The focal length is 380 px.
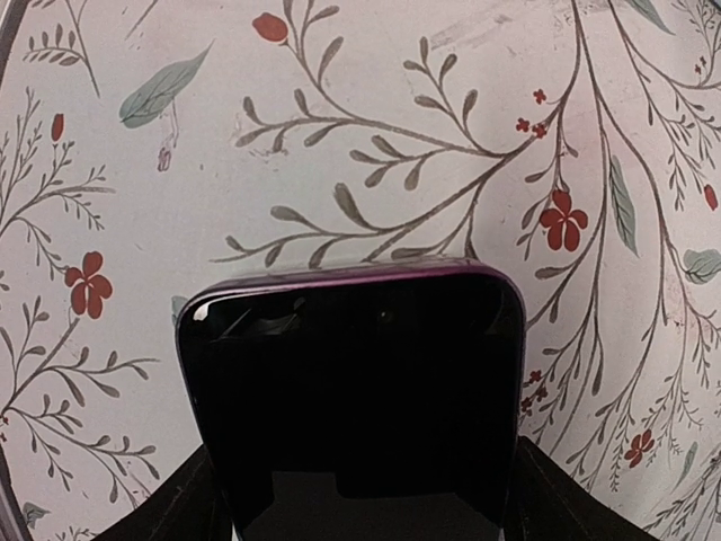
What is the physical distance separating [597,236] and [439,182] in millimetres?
48

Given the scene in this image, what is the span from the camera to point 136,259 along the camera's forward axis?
0.089 m

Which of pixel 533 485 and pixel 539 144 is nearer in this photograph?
pixel 533 485

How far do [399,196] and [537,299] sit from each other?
4.5 cm

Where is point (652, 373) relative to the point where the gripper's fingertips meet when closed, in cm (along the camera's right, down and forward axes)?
(9.3, -1.8, 0.4)

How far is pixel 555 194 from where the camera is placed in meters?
0.090

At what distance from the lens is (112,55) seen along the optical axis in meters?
0.082

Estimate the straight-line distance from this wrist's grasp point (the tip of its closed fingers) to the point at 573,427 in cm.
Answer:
6.3

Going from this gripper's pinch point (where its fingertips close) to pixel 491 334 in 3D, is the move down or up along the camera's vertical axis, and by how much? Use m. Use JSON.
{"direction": "up", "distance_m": 0.039}

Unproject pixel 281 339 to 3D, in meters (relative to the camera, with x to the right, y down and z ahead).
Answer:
(-0.015, 0.014, 0.071)

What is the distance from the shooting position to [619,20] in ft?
0.278

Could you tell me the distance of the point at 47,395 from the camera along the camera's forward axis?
0.092 m

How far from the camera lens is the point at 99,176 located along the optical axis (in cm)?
8.6

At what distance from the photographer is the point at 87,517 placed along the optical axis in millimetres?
98

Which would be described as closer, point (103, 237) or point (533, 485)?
point (533, 485)

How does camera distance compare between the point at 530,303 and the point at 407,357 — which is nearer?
the point at 407,357

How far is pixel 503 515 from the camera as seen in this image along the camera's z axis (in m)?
0.079

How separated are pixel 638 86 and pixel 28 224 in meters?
0.191

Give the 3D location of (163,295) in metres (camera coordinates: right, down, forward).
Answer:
(-0.051, 0.007, 0.090)

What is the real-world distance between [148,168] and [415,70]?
0.237ft

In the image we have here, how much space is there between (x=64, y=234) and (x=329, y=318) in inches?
3.29

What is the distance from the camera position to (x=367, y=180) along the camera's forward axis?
89mm

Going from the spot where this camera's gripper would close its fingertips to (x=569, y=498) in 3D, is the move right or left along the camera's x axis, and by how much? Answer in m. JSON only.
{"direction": "right", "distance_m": 0.040}

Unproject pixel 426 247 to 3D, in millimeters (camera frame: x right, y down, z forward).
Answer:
(15, -5, 91)
